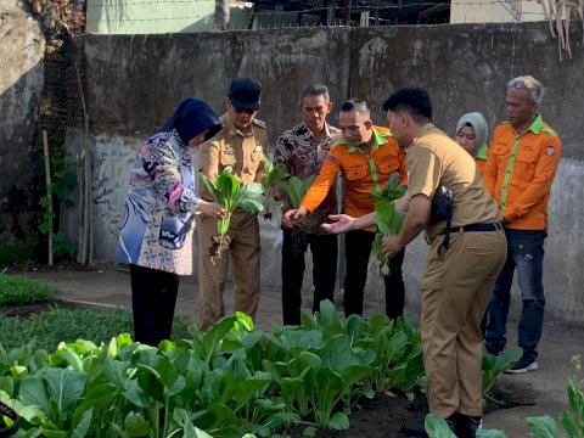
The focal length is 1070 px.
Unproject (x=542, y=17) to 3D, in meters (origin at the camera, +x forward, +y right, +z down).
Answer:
(16.06, 3.77, -3.04)

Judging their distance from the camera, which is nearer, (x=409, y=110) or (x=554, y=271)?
(x=409, y=110)

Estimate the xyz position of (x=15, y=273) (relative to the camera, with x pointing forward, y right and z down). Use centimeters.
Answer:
(1228, -314, 61)

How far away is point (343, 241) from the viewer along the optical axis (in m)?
10.3

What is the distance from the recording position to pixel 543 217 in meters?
7.40

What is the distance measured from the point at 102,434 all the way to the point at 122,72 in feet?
26.5

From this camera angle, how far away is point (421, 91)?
230 inches

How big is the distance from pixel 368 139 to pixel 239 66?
418 cm

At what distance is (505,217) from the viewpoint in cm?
736

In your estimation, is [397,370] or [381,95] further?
[381,95]

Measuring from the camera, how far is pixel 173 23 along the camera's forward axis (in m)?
15.3

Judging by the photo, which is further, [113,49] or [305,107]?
[113,49]

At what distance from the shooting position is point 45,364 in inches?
223

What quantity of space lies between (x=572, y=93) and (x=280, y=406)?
4557mm

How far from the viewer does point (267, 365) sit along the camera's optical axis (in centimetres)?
588

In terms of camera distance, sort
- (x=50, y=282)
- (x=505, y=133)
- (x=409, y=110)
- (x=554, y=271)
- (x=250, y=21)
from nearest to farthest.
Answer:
(x=409, y=110) → (x=505, y=133) → (x=554, y=271) → (x=50, y=282) → (x=250, y=21)

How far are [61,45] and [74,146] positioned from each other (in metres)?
1.22

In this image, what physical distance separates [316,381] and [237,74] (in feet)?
19.8

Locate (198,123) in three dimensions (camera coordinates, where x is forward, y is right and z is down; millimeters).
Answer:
(6614, -571, -587)

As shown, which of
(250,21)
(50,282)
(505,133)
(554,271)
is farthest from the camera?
(250,21)

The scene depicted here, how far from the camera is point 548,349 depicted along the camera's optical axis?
323 inches

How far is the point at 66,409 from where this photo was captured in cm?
503

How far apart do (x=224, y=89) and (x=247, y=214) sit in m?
4.04
